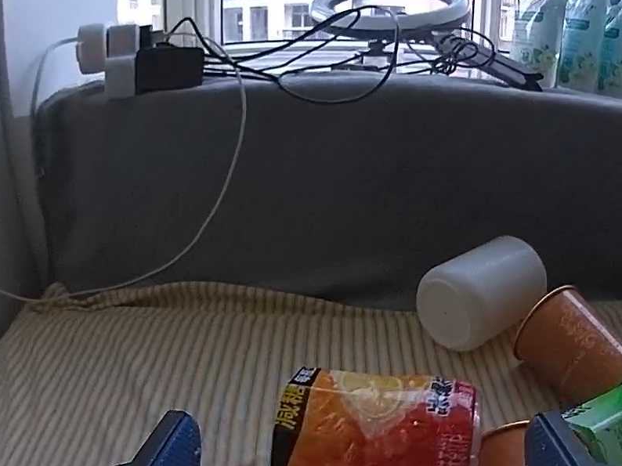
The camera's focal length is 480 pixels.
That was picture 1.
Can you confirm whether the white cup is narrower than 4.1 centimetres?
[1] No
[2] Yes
[1]

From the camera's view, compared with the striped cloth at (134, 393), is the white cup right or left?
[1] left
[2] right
[2]

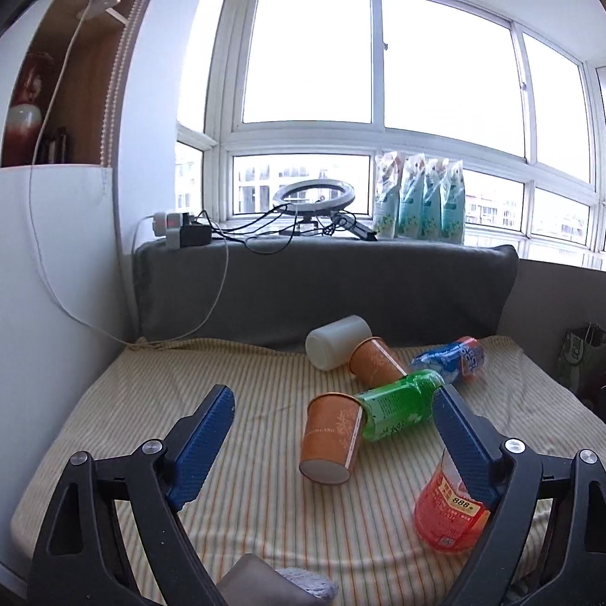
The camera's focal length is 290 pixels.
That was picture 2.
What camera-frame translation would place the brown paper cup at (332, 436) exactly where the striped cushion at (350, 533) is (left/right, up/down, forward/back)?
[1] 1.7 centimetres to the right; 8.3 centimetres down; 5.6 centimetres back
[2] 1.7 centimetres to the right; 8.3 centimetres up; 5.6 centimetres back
[1]

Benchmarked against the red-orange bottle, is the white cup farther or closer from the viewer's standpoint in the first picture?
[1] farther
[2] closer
[1]

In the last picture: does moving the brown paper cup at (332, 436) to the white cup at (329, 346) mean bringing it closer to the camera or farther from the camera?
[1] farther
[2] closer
[1]

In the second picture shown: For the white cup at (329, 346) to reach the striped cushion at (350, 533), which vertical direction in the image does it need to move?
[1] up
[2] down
[2]

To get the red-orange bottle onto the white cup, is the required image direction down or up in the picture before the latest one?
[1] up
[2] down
[1]

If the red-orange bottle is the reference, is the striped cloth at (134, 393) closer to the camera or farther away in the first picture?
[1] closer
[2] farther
[2]

